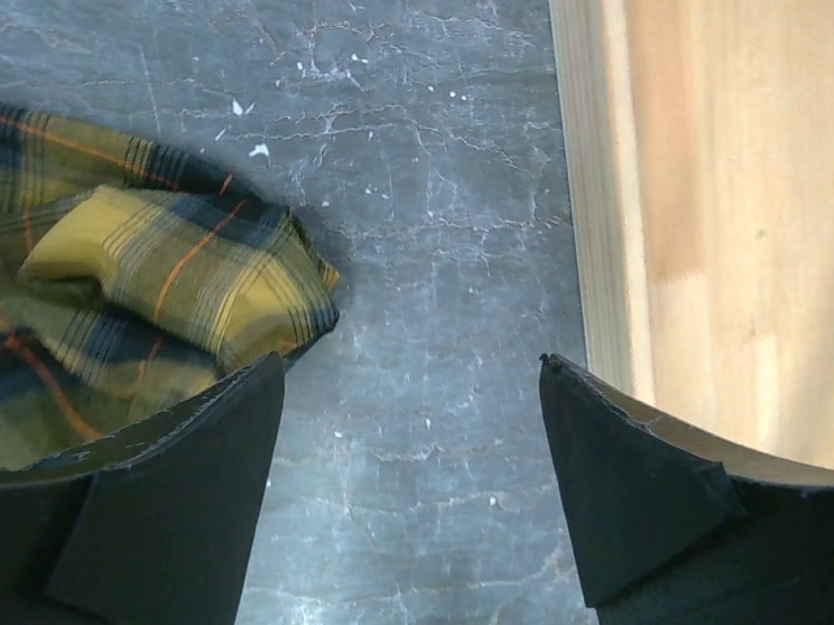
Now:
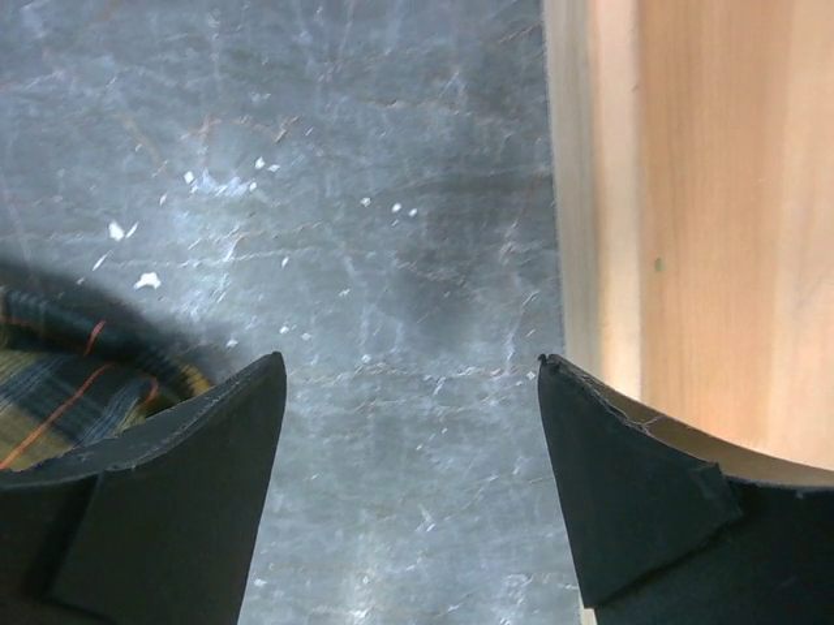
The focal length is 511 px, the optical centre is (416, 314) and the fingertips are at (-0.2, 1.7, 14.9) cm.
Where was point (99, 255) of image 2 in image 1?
[220, 129]
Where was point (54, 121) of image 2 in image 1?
[194, 17]
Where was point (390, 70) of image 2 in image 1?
out of view
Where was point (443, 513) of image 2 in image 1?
[489, 350]
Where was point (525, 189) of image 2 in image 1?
[538, 83]
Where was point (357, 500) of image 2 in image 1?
[422, 343]
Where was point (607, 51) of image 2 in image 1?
out of view
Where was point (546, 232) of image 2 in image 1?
[553, 115]
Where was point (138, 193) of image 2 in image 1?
[258, 77]
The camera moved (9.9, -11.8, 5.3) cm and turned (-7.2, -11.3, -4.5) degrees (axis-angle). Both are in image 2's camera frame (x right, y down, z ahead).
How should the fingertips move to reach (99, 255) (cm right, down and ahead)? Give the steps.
Same point in image 1: (220, 129)
Lens distortion: small
With the camera's turn undone = (220, 129) rotated by (7.2, 11.3, 4.5) degrees = (339, 53)
Shift in x = 339 - 99 = 240 px
Pixels from centre = 339 - 416 = -77 px
Depth = (focal length · move right - pixels from centre · move ahead) / shift = (511 · 9.9 - (-77) · 5.3) / 240 = (5058.9 - (-408.1)) / 240 = 5467 / 240 = 22.8 cm
Right of the camera ≈ -14.3 cm
Down from the camera ≈ -2.6 cm
Offset = (right, down, depth) - fingertips = (-14.3, -2.6, 22.8) - (-0.2, 1.7, 14.9) = (-14.1, -4.3, 7.9) cm
Would closing now pinch that exact spot? no
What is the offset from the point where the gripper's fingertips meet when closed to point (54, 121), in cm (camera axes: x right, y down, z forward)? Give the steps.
Same point in image 1: (194, 17)
Lens distortion: small
With the camera's turn undone = (194, 17) rotated by (7.2, 11.3, 4.5) degrees = (319, -68)
Shift in x = 319 - 54 = 265 px
Pixels from centre = 319 - 416 = -97 px
Depth = (focal length · move right - pixels from centre · move ahead) / shift = (511 · 9.9 - (-97) · 5.3) / 265 = (5058.9 - (-514.1)) / 265 = 5573 / 265 = 21.0 cm
Right of the camera ≈ -15.1 cm
Down from the camera ≈ -8.0 cm
Offset = (right, down, depth) - fingertips = (-15.1, -8.0, 21.0) - (-0.2, 1.7, 14.9) = (-14.9, -9.7, 6.1) cm
Would closing now pinch that exact spot? no
